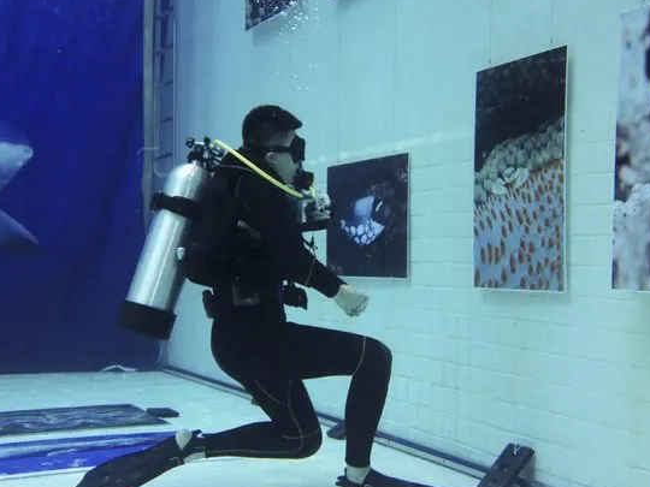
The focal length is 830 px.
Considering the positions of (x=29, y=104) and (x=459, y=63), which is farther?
(x=29, y=104)

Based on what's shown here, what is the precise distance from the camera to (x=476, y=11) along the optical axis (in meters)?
3.97

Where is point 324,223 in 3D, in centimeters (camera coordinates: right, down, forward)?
(0, -8, 321)

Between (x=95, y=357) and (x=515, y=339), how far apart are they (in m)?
4.79

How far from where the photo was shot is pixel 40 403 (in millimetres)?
5815

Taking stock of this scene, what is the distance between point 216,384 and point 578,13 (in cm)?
426

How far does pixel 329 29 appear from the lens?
5248 mm

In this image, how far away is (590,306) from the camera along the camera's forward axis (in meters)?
3.35

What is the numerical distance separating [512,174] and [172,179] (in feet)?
4.84

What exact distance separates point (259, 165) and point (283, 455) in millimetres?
1136

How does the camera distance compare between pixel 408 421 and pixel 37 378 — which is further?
pixel 37 378

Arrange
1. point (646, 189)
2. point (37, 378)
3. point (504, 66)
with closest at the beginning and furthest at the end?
1. point (646, 189)
2. point (504, 66)
3. point (37, 378)

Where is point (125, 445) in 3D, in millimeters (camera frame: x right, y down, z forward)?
(-1050, 1066, 4363)

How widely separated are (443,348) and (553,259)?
36.1 inches

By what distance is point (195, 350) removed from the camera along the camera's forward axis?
286 inches

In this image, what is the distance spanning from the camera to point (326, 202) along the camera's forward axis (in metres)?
3.31

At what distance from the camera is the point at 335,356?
10.3 feet

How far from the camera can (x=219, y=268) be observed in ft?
9.96

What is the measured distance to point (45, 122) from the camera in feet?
23.6

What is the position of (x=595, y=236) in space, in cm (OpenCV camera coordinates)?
(107, -3, 332)

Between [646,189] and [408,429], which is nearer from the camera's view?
[646,189]

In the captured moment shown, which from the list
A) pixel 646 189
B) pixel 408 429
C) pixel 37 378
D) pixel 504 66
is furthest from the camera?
pixel 37 378

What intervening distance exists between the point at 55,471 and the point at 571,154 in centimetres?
269
